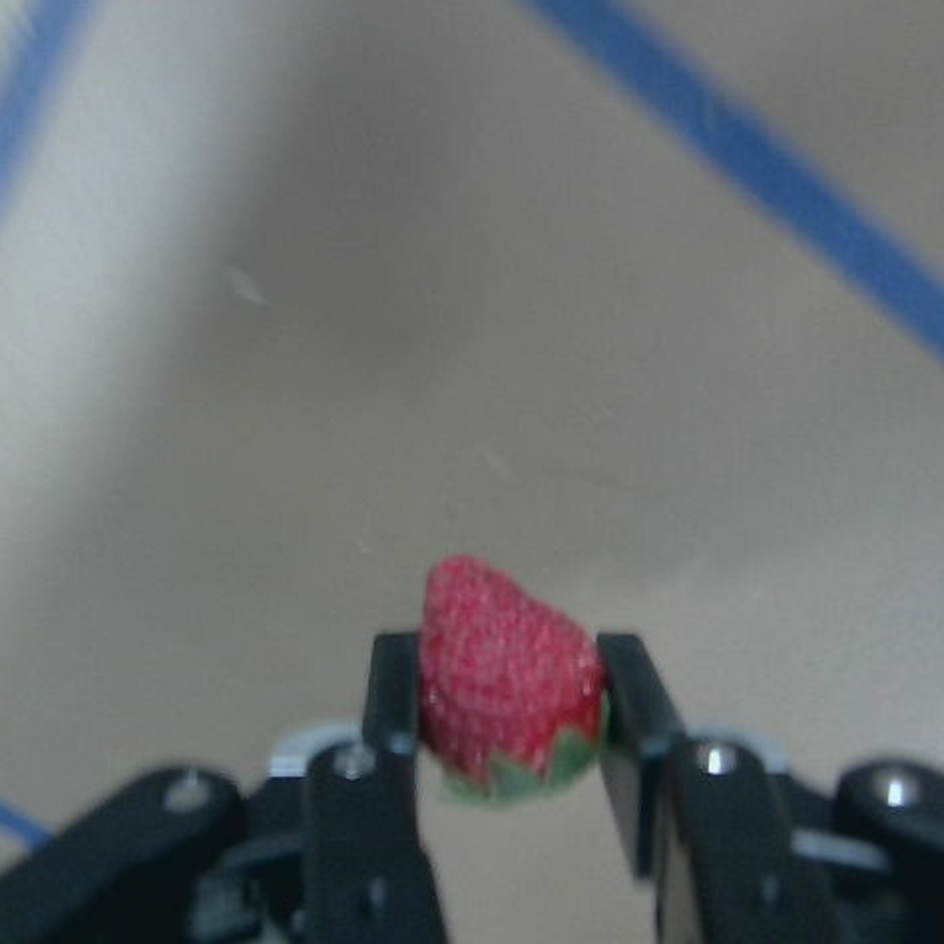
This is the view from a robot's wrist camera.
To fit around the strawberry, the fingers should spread 27 millimeters.
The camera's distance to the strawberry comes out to 134 millimeters.
